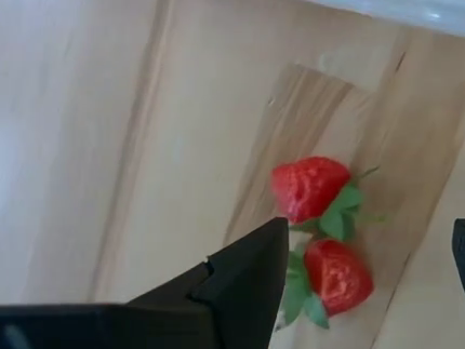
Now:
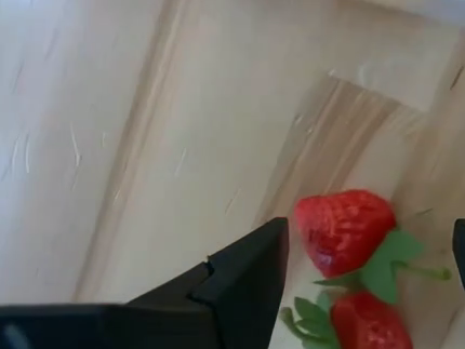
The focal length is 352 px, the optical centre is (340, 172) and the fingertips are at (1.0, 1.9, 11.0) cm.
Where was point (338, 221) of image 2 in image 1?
[300, 181]
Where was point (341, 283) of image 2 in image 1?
[304, 227]
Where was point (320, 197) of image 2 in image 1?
[290, 163]
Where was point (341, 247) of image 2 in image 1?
[303, 201]
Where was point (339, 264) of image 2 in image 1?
[302, 213]
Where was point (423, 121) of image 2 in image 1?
[373, 100]
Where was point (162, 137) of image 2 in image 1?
[161, 124]
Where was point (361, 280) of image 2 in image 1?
[319, 224]
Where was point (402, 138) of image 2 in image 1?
[357, 114]
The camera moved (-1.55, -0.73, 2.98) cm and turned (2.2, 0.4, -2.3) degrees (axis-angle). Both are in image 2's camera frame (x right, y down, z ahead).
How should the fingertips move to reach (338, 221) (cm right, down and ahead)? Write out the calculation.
Same point in image 1: (300, 181)
Lens distortion: small
Corrected for the turn = (300, 181) rotated by (-2.2, -0.4, 2.3) degrees = (297, 193)
Disparity in x = 297 - 338 = -41 px
Pixels from centre = 297 - 340 = -43 px
Depth = (focal length * move right - pixels from centre * move ahead) / disparity = (352 * (-1.55) - (-43) * 2.98) / (-41) = (-545.6 - (-128.14)) / (-41) = -417.46 / (-41) = 10.2 cm
Right of the camera = (x - centre x) * depth / focal length = (338 - 340) * 10.2 / 352 = -0.1 cm
Down from the camera = (y - centre y) * depth / focal length = (221 - 172) * 10.2 / 352 = 1.4 cm
Offset = (right, down, depth) - fingertips = (-0.1, 1.4, 10.2) - (1.0, 1.9, 11.0) = (-1.1, -0.5, -0.8) cm
Is that point where the fingertips would close? yes
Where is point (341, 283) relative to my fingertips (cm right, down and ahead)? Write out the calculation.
Same point in image 1: (304, 227)
Lens distortion: small
Corrected for the turn = (304, 227) rotated by (-2.2, -0.4, 2.3) degrees = (299, 239)
Disparity in y = 239 - 283 = -44 px
Pixels from centre = 239 - 172 = 67 px
Depth = (focal length * move down - pixels from centre * move ahead) / disparity = (352 * (-0.73) - 67 * 2.98) / (-44) = (-256.96 - 199.66) / (-44) = -456.62 / (-44) = 10.4 cm
Right of the camera = (x - centre x) * depth / focal length = (341 - 340) * 10.4 / 352 = 0.0 cm
Down from the camera = (y - centre y) * depth / focal length = (283 - 172) * 10.4 / 352 = 3.3 cm
Offset = (right, down, depth) - fingertips = (0.0, 3.3, 10.4) - (1.0, 1.9, 11.0) = (-1.0, 1.4, -0.6) cm
Is that point where the fingertips would close? maybe
